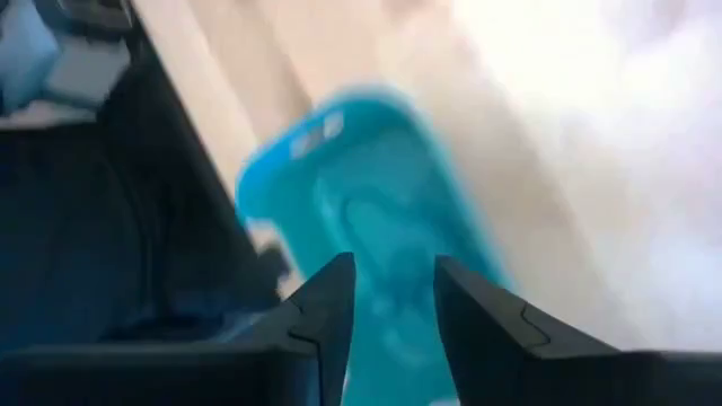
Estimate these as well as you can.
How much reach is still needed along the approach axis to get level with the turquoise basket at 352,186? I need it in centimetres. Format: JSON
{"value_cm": 11.0}
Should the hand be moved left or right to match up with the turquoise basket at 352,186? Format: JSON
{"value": "left"}
